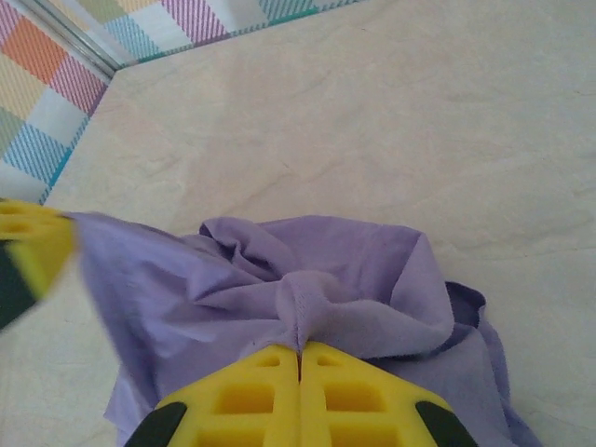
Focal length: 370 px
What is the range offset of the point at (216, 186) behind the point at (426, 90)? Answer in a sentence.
The gap is 9.0 centimetres.
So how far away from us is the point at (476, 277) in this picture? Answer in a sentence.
I'd say 27.6 centimetres.
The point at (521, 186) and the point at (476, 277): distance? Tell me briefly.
Roughly 8.3 centimetres in a straight line.
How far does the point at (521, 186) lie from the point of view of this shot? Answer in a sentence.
The camera is 28.9 centimetres from the point at (521, 186).
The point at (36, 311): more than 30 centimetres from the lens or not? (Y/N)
Y.
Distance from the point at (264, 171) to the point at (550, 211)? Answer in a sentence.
I get 28.4 centimetres.
